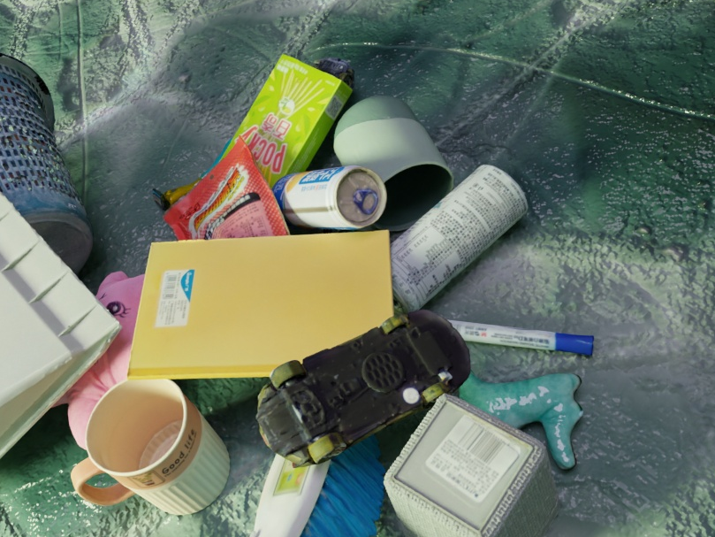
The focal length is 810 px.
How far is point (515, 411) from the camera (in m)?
0.600
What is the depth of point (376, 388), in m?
0.544
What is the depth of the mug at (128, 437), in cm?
65.0
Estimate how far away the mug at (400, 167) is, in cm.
75.7
